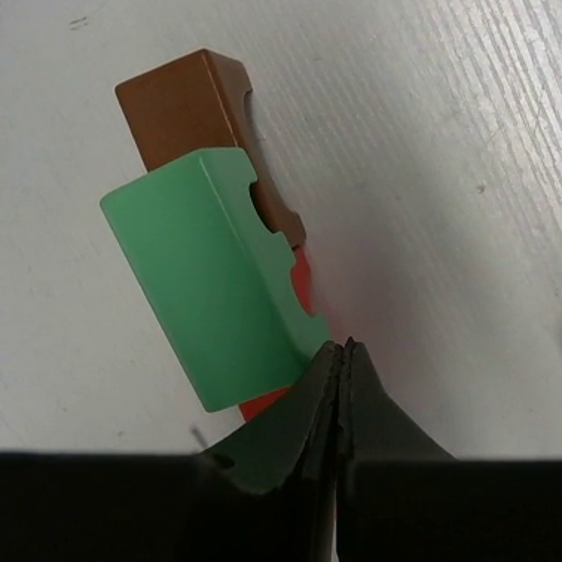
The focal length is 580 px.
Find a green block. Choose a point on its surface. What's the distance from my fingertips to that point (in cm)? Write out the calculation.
Where the fingertips would meet: pixel (344, 354), depth ≈ 14.9 cm
Green block: pixel (211, 269), depth ≈ 13.5 cm
Forward = object depth - fingertip depth = 13.5 - 14.9 = -1.4 cm
Right of the fingertips ≈ -3.0 cm
Down from the fingertips ≈ -2.1 cm
Distance = sqrt(forward^2 + right^2 + down^2) = sqrt((-1.4)^2 + (-3.0)^2 + (-2.1)^2) = 3.9 cm
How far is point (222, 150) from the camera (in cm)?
14.0
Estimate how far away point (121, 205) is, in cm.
13.4
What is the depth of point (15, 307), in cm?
21.2
